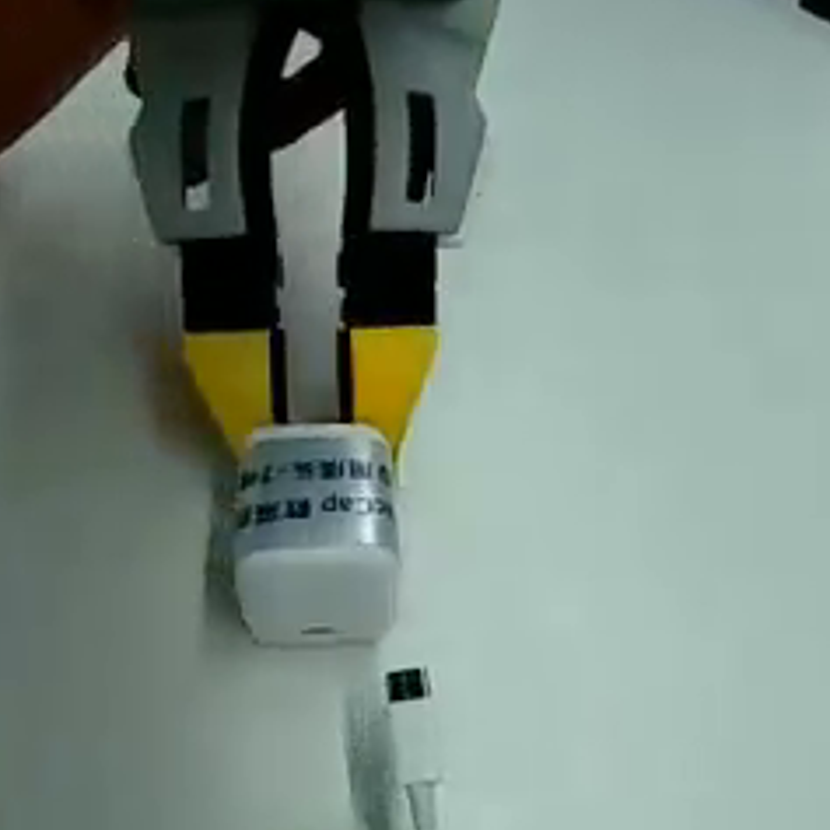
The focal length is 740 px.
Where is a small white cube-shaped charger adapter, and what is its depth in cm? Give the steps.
Pixel: (316, 506)
Edge pixels: (315, 425), (315, 642)
Size in pixels = 642 - 425 = 217 px
Real size: about 4.7 cm
Distance from the camera = focal length * real size / size in pixels = 740 * 4.7 / 217 = 16.0 cm
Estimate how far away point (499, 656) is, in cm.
17.4
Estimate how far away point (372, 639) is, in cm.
16.5
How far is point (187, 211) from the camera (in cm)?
15.0
